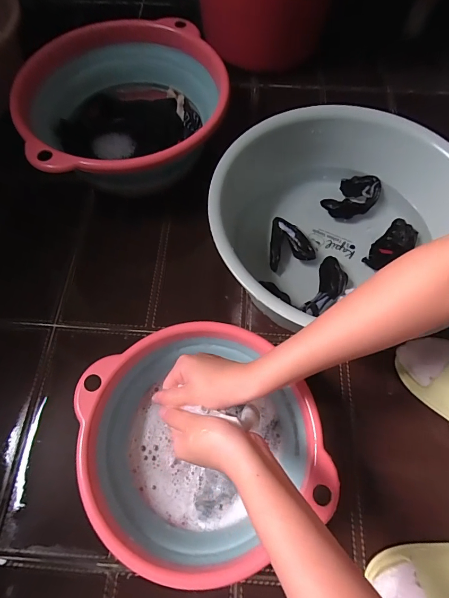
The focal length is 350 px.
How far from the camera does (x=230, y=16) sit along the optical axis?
0.849 metres

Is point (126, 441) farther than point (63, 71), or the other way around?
point (63, 71)

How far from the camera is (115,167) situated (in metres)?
0.521

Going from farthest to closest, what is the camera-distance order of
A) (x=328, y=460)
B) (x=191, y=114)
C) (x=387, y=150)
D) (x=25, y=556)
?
(x=191, y=114), (x=387, y=150), (x=25, y=556), (x=328, y=460)

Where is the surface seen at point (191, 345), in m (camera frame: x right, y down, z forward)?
(-0.044, 0.064, 0.476)

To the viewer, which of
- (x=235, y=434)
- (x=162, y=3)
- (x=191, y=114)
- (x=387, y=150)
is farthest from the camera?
(x=162, y=3)

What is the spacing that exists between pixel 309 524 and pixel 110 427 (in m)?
0.268

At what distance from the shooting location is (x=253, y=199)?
626mm

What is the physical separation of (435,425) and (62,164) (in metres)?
0.698

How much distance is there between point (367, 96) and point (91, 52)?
0.597 meters

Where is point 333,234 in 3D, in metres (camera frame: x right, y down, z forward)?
(0.188, -0.112, 0.601)

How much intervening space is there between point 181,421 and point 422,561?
33.6cm

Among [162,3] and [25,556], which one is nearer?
[25,556]

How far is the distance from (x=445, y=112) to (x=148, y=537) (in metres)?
1.004

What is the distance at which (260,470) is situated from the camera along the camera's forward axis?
283 millimetres

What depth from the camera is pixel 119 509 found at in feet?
1.266

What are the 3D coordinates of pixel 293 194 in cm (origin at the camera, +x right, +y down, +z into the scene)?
(12.4, -19.0, 63.2)

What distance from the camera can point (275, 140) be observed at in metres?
0.560

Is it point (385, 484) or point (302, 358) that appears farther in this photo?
point (385, 484)

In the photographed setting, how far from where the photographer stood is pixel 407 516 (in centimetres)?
49.4

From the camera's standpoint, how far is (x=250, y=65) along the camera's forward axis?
1051mm

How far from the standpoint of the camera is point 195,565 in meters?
0.360

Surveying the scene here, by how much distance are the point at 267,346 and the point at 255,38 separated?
0.901 metres
